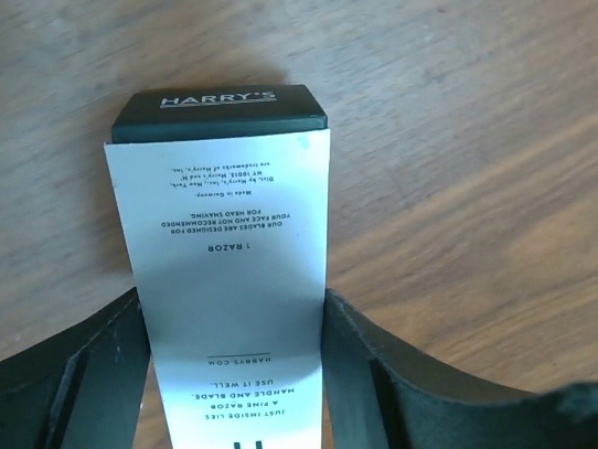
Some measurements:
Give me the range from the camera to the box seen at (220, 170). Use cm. 10.7 cm
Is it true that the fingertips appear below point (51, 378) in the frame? no
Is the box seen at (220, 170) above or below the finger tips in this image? above
